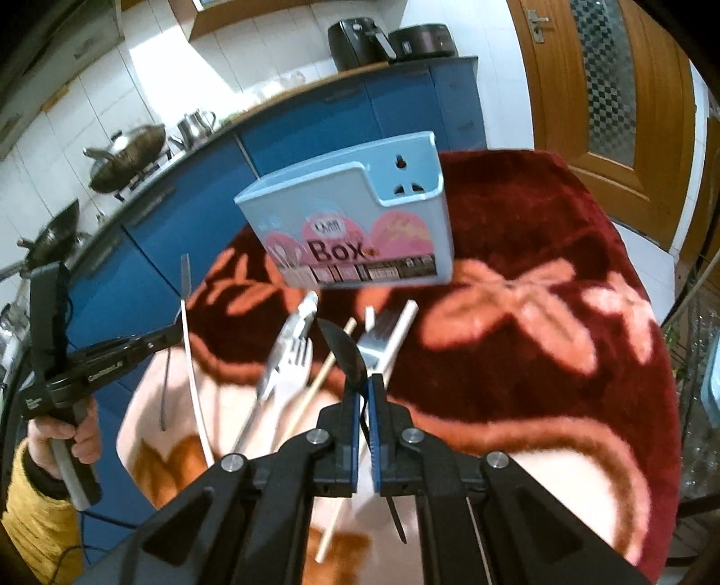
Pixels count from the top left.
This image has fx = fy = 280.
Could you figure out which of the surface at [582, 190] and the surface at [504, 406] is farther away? the surface at [582, 190]
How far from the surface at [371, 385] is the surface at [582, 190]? 36.2 centimeters
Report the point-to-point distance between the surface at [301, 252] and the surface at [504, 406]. 21.5 centimeters
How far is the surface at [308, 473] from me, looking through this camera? 6.6 centimeters
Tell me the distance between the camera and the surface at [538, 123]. 90.0 centimeters
